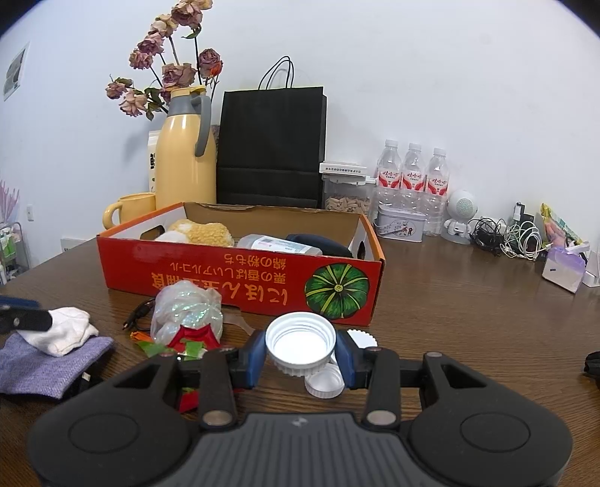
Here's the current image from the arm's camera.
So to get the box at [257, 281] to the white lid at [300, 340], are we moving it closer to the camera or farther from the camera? closer
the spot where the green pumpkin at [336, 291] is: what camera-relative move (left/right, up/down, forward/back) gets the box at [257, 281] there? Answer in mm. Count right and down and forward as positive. 74, 9, -6
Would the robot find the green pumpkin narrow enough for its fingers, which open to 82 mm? yes
